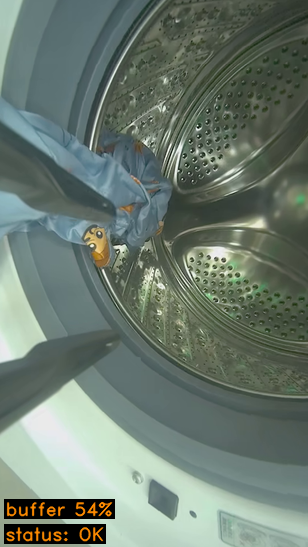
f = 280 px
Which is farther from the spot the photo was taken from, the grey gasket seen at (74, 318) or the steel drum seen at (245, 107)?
steel drum

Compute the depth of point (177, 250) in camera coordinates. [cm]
56.1

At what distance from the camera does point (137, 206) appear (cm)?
33.2

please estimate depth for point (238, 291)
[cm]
51.9

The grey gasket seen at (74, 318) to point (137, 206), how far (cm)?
15.8

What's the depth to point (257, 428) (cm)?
17.5

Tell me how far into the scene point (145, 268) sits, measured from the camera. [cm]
52.6

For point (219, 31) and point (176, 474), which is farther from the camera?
point (219, 31)

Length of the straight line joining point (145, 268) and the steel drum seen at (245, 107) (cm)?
31.0

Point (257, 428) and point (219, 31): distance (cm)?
48.3

